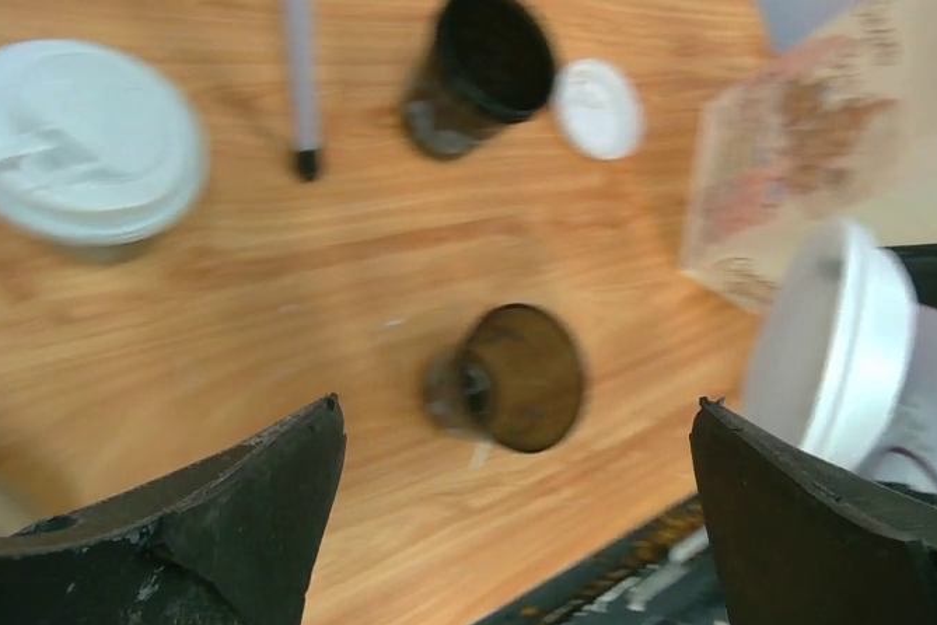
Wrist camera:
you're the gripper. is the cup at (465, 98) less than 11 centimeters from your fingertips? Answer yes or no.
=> No.
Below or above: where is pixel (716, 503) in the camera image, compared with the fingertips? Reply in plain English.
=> In the camera image, pixel (716, 503) is below the fingertips.
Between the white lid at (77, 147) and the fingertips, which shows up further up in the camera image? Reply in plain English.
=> The white lid at (77, 147) is further up in the camera image.
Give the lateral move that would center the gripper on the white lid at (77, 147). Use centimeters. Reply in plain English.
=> The lateral move that lines the hand up with the white lid at (77, 147) is 18.5 centimeters left.
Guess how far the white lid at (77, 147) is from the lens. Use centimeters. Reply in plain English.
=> The white lid at (77, 147) is at a depth of 25.0 centimeters.
